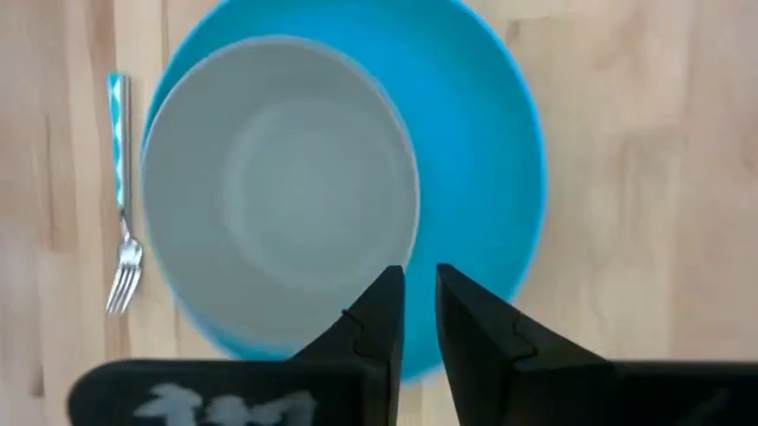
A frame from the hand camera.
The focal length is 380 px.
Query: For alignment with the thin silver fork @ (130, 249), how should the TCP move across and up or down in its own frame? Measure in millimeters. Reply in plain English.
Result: The sideways and vertical offset from the gripper's axis to the thin silver fork @ (130, 249) is 206 millimeters to the left and 73 millimeters down.
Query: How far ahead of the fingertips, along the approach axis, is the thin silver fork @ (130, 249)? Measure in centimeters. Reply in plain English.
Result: Depth-wise, along the approach, the thin silver fork @ (130, 249) lies in front of the fingers by 17.1 centimeters.
